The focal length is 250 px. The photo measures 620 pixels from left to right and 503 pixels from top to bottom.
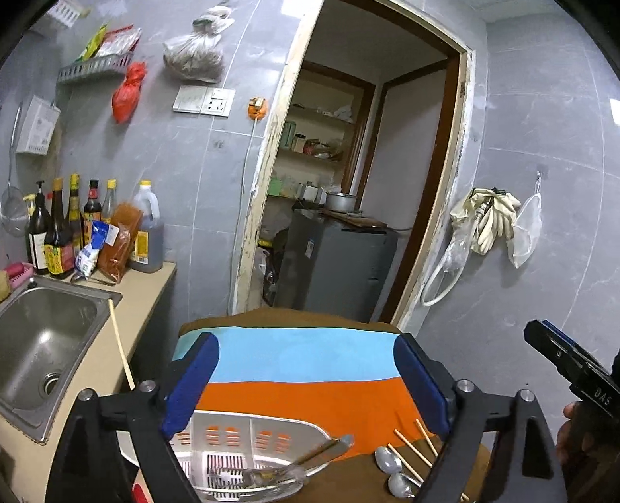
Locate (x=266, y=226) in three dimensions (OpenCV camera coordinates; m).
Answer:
(-0.356, -0.213, 2.016)

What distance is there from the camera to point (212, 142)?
0.61 meters

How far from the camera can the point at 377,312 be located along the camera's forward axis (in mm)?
1427

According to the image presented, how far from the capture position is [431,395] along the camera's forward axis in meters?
0.07

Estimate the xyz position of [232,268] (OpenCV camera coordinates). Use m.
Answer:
(-0.246, 0.052, 0.750)

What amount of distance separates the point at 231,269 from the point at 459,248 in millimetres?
805

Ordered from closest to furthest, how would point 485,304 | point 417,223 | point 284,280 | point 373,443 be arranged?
point 373,443, point 485,304, point 417,223, point 284,280

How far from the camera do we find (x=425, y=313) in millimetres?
1028

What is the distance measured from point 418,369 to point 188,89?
0.78 metres

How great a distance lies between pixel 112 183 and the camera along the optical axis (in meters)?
0.52

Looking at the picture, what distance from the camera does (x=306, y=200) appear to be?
194.5 cm

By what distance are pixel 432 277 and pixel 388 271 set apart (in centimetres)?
58.8

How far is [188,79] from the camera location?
0.51 meters

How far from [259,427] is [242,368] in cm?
19.4

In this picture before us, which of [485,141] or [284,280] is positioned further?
[284,280]

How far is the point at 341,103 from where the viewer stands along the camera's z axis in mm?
1881

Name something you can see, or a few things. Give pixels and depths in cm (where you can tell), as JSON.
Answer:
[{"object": "grey tile wall", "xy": [199, 183], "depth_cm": 63.6}, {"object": "fork", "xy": [299, 463]}]

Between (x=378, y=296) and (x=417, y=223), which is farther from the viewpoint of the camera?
(x=378, y=296)
